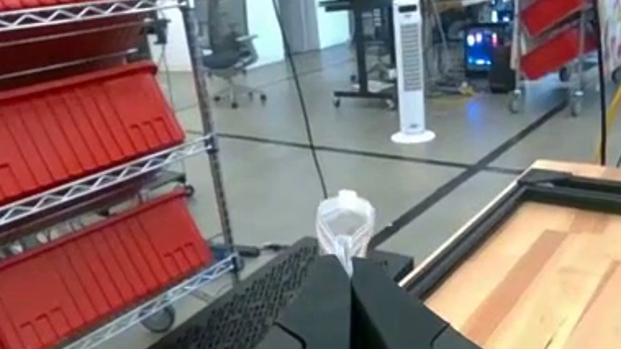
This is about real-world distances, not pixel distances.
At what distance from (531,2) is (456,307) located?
353.1 cm

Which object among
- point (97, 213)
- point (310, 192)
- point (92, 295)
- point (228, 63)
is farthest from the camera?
point (228, 63)

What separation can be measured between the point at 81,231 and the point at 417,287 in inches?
35.67

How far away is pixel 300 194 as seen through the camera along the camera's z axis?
2.925m

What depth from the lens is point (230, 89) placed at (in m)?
5.469

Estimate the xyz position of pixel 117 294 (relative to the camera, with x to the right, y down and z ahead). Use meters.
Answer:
(-0.446, 0.276, 1.204)

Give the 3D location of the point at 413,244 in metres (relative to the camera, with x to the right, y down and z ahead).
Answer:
(0.429, 0.295, 2.217)

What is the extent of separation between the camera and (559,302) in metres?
0.530

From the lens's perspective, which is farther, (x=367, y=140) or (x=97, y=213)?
(x=367, y=140)

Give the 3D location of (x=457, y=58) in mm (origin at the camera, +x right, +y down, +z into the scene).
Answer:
(1301, -1026, 4764)

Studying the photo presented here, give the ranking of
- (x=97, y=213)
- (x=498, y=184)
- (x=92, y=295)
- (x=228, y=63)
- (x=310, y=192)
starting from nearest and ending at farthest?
(x=92, y=295), (x=97, y=213), (x=498, y=184), (x=310, y=192), (x=228, y=63)

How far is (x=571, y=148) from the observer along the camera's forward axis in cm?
312.2

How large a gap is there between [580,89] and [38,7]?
3.616 meters

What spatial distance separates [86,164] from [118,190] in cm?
14.8

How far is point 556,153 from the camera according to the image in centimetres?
306.2

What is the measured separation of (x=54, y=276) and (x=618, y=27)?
11.935 feet

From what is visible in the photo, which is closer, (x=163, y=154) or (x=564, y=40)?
(x=163, y=154)

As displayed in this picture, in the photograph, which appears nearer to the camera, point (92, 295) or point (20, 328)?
point (20, 328)

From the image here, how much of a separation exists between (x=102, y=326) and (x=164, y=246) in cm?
24.4

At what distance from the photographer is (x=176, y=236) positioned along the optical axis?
1342 mm

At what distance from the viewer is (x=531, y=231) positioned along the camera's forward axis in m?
0.679

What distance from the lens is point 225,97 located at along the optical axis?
5441 millimetres

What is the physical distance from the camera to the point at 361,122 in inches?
165.97
